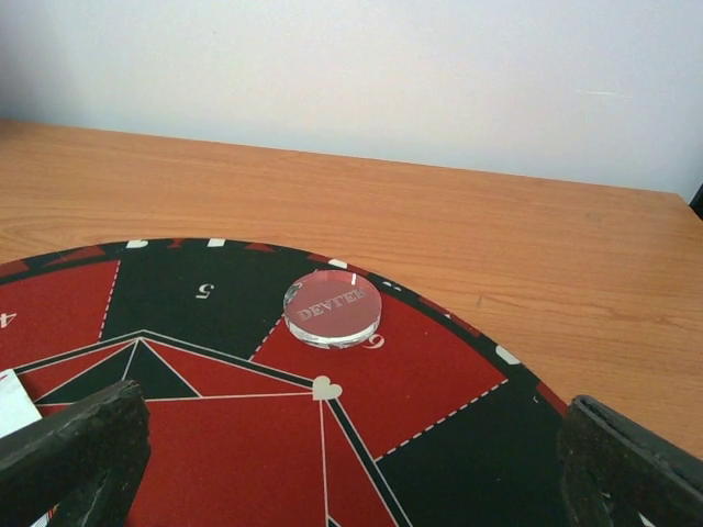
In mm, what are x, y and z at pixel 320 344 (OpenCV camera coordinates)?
(-18, 47, 245)

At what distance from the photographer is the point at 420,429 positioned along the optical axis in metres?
0.21

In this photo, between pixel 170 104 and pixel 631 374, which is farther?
pixel 170 104

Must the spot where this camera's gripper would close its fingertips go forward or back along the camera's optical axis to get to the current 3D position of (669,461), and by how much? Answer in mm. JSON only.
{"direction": "back", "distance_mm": 31}

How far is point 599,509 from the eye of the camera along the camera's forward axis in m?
0.08

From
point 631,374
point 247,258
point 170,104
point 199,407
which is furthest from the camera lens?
point 170,104

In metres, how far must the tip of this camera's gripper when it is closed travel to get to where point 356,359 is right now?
0.15

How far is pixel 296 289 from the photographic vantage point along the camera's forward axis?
0.27m

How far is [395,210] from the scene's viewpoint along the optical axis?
375mm

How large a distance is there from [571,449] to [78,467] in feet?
0.31

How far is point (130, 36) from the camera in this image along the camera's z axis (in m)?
0.43

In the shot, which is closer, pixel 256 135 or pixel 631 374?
pixel 631 374

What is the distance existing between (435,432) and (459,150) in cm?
32.8

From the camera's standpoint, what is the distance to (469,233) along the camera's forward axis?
0.35 m

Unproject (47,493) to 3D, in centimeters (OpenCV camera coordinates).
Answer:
(-4.9, 3.7, 6.8)

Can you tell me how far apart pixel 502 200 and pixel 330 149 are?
19.5 centimetres

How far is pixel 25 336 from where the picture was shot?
243 mm

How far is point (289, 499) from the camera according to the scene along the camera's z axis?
0.18 meters

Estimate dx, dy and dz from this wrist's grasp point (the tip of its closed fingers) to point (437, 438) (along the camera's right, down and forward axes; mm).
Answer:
(40, 52, 108)

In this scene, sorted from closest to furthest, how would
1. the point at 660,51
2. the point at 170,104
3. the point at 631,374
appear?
1. the point at 631,374
2. the point at 660,51
3. the point at 170,104

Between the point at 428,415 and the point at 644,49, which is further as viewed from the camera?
the point at 644,49

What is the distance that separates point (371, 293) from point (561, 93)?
292mm

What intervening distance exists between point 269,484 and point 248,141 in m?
0.39

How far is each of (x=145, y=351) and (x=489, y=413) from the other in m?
0.19

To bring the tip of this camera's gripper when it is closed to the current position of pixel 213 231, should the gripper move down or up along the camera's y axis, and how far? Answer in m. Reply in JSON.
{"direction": "up", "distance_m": 0.057}

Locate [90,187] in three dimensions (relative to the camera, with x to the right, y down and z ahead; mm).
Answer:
(-236, -67, 386)

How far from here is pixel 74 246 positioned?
12.40 inches
